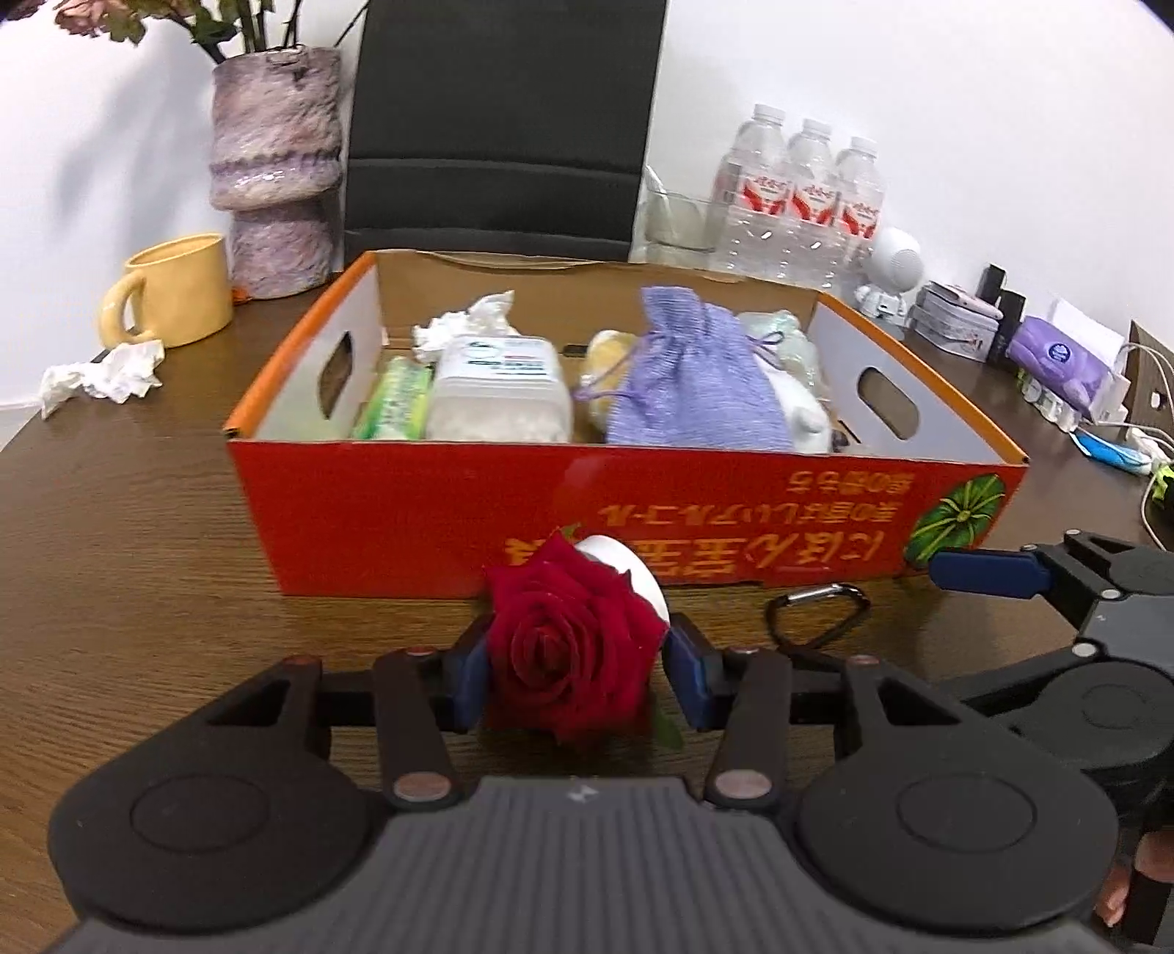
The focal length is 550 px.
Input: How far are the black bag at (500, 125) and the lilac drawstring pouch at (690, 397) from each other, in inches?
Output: About 12.4 in.
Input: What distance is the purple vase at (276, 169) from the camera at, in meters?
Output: About 0.353 m.
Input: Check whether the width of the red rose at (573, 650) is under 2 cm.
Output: No.
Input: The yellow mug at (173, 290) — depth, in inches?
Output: About 12.5 in.
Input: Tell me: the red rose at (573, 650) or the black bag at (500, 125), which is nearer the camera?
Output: The red rose.
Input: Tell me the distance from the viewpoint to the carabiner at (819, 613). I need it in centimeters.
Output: About 21.0 cm.
